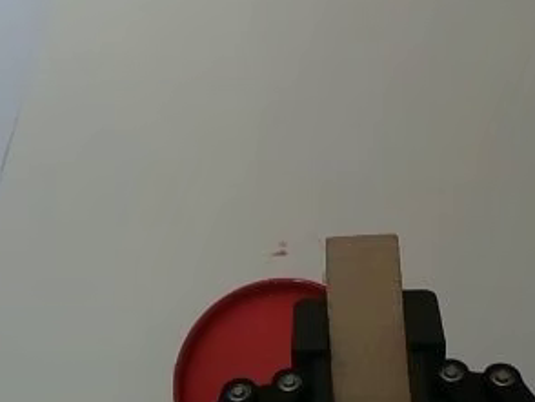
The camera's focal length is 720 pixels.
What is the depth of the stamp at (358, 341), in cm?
16.1
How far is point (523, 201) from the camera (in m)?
0.261
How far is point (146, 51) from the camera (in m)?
0.306
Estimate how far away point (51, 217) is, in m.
0.257
